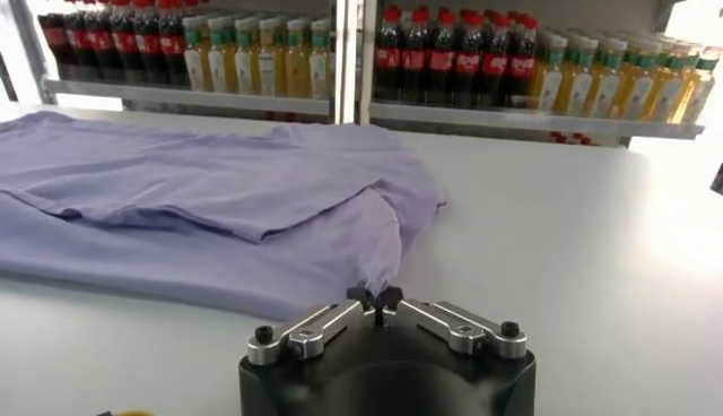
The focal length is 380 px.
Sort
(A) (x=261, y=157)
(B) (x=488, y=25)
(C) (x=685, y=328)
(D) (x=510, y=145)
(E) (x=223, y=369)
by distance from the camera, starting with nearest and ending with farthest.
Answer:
1. (E) (x=223, y=369)
2. (C) (x=685, y=328)
3. (A) (x=261, y=157)
4. (D) (x=510, y=145)
5. (B) (x=488, y=25)

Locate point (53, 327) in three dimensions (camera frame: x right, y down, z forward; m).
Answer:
(-0.178, 0.065, 0.212)

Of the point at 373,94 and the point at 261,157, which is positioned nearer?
the point at 261,157

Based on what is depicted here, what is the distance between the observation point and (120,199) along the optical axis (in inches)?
13.26

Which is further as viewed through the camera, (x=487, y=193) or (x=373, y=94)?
(x=373, y=94)

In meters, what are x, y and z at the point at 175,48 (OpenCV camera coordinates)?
(-0.534, -0.461, 1.044)

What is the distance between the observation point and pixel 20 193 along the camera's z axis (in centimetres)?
33.0

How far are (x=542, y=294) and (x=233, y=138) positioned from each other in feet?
1.292

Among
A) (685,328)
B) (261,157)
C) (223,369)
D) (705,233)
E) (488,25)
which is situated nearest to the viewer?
(223,369)

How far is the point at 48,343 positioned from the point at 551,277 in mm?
317

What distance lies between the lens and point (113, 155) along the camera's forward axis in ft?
1.398

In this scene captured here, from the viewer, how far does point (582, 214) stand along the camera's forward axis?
35.8cm

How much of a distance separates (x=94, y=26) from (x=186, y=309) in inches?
46.86

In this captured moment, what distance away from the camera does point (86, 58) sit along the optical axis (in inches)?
42.89

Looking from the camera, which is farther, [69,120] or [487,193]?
[69,120]

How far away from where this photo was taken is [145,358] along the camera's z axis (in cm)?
19.5

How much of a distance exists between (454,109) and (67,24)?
1109 mm

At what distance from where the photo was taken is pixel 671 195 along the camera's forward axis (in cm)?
40.8

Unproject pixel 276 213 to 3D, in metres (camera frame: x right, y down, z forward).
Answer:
(-0.077, 0.001, 0.325)

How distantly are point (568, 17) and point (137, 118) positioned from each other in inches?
50.91

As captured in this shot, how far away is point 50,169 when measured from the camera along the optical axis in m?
0.384

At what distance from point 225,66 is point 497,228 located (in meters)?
0.981

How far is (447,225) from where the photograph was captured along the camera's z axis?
1.085ft
